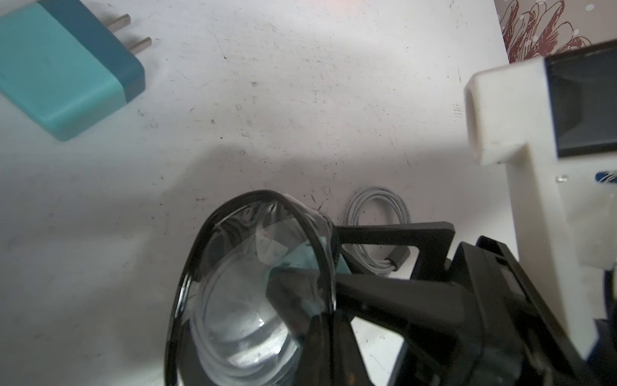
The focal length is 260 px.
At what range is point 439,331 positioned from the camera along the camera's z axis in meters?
0.075

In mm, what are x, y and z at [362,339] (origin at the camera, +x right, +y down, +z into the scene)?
(42, 104, 200)

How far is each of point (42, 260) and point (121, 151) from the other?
5.3 centimetres

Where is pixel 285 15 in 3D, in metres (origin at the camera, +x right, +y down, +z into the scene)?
(-0.018, -0.134, 0.204)

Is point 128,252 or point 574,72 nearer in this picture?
point 574,72

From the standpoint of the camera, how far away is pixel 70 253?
0.125 meters

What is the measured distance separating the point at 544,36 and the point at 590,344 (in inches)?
25.07

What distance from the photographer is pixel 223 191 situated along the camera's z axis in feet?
0.532

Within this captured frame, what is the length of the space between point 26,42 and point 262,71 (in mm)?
114

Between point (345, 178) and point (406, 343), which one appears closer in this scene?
point (406, 343)

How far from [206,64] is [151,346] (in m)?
0.150

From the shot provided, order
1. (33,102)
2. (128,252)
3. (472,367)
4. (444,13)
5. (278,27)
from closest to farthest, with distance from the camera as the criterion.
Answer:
(472,367) < (33,102) < (128,252) < (278,27) < (444,13)

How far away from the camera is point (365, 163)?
0.227 meters

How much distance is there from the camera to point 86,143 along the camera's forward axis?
0.133 meters

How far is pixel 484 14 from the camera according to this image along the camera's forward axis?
0.432 m

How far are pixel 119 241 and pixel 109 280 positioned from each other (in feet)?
0.056

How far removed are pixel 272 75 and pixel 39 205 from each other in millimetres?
143

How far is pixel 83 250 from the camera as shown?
0.128 metres

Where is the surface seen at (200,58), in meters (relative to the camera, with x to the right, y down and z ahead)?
(-0.068, -0.080, 0.165)

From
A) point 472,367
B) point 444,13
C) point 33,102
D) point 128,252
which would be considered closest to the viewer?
point 472,367

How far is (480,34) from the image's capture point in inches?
16.12

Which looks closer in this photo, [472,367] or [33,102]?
[472,367]

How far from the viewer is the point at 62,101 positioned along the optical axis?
110 mm
